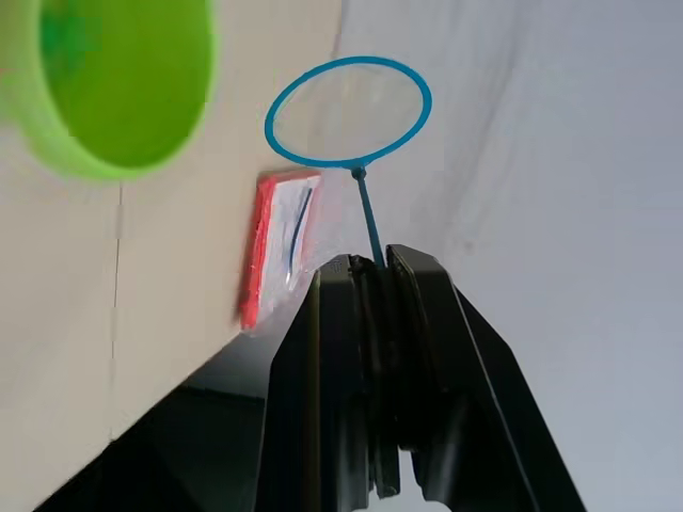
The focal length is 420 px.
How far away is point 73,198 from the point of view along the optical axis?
26.1 cm

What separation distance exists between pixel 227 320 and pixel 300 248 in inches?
6.95

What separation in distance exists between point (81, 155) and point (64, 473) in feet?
1.089

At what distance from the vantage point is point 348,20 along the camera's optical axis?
62.1 cm

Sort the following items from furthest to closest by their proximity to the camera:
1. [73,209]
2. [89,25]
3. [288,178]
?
[288,178] → [73,209] → [89,25]

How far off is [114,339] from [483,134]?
55.0cm

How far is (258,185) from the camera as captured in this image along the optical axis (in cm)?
48.5

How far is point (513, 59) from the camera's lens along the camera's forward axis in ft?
1.923

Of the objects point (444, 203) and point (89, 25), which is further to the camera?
point (444, 203)

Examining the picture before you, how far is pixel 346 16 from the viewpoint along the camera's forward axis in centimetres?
62.0

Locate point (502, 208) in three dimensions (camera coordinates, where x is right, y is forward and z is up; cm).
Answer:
(25.8, 65.9, 6.9)

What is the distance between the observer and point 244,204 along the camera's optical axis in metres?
0.476

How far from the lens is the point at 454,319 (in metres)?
0.066

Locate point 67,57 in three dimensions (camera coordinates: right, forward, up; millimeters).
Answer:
(-122, 186, 88)

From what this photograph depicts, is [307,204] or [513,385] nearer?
[513,385]

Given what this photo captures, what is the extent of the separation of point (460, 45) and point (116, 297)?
55.4 cm

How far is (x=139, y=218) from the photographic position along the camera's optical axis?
325mm
